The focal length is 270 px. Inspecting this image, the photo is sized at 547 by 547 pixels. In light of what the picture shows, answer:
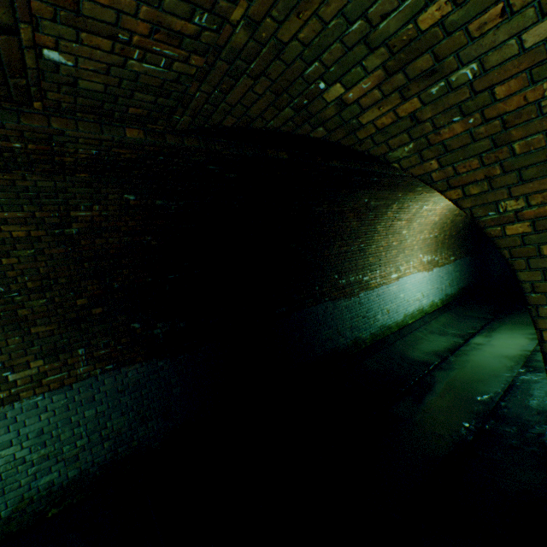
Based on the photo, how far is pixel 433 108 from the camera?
170cm

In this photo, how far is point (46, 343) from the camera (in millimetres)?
3773

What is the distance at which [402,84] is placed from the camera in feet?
5.38

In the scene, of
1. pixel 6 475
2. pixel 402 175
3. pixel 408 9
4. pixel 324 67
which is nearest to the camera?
pixel 408 9

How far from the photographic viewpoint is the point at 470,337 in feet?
30.1

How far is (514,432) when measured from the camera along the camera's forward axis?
4516 mm

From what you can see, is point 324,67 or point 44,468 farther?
point 44,468

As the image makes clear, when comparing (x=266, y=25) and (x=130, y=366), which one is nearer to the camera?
(x=266, y=25)

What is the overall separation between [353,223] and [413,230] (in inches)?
146

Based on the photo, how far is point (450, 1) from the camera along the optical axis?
1255mm

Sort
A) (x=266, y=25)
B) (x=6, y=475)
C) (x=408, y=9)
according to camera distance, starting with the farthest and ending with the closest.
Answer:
(x=6, y=475), (x=266, y=25), (x=408, y=9)

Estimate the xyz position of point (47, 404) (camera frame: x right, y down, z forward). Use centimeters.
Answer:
(-312, 181, 378)

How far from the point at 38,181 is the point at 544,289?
4.46 metres

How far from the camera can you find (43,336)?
147 inches

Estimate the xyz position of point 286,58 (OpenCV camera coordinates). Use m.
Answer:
(0.08, -1.29, 1.64)

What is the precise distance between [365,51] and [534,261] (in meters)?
1.81

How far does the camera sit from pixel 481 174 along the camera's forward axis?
1859 mm

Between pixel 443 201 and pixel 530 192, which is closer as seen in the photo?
pixel 530 192

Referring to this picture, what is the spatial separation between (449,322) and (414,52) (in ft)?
36.5

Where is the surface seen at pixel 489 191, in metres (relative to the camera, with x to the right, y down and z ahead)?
(1.50, -0.57, 1.90)

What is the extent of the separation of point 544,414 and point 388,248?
5.37m

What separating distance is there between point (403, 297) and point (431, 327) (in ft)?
5.24

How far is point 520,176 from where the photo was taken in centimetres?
174
